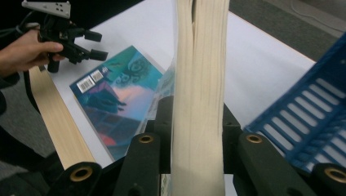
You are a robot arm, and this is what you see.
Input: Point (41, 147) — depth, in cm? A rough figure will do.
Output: Somewhere near 111 centimeters.
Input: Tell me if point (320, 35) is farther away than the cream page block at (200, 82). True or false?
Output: true
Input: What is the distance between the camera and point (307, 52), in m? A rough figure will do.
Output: About 1.21 meters from the camera.
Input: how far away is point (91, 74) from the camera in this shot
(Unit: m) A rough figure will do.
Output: Estimated at 0.39 meters.
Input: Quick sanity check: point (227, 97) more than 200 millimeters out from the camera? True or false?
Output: true
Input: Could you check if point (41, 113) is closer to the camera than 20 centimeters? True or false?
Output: false
